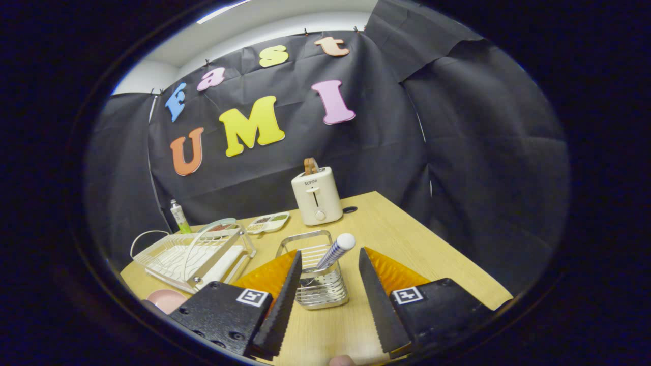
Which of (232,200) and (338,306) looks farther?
(232,200)

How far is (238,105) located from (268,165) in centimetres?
43.7

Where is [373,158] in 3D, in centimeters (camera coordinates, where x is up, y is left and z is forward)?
(15.7, -20.7, 75.5)

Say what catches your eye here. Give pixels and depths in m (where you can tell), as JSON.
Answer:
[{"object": "tube", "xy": [178, 215]}, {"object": "white wire dish rack", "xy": [188, 256]}, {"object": "perforated metal basket", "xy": [319, 292]}, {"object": "spoon", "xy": [339, 243], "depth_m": 0.084}, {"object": "small divided tray", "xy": [268, 222], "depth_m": 0.545}, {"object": "pink plate", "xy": [166, 300]}]

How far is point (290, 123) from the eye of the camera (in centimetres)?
71.4

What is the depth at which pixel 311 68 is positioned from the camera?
66.5cm

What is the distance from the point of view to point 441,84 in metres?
0.42

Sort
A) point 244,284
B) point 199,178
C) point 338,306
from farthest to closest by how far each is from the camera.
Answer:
point 199,178, point 338,306, point 244,284

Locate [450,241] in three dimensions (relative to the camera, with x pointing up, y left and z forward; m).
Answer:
(-0.332, -0.642, 0.650)

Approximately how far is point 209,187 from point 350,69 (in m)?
1.07

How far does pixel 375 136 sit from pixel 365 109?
6.80 inches

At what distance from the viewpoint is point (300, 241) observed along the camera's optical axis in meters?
0.37

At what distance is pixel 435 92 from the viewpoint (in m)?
0.48

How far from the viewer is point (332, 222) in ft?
1.49

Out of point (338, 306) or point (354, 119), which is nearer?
point (338, 306)

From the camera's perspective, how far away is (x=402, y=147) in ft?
2.40

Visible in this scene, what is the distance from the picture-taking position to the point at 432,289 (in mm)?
59

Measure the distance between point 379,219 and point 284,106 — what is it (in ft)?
2.38
